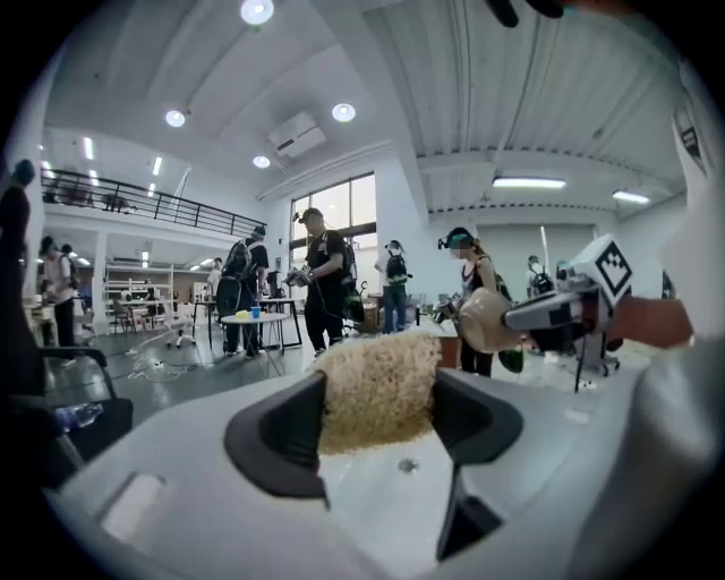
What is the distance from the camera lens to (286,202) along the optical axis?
18.829 ft

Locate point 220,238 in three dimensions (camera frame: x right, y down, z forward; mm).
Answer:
(-4616, -1487, 4118)

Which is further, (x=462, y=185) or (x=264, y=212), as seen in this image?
(x=264, y=212)

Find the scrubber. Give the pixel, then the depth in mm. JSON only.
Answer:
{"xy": [377, 390], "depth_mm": 79}

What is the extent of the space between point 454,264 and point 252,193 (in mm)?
7449

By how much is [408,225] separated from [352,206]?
6.534 ft

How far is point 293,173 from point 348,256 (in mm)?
5461

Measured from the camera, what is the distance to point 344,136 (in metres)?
3.764

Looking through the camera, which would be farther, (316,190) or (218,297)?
(316,190)

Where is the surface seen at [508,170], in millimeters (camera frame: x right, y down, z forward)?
(2142, -1832, 1929)

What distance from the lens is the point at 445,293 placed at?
3.672 metres

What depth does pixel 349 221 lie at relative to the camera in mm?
4987

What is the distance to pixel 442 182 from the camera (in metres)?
2.612

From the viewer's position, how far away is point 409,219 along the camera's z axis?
13.027 feet

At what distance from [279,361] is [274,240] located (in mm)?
5346

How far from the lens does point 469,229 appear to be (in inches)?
137.39

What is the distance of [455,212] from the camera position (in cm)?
357.2

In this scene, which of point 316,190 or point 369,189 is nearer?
point 369,189
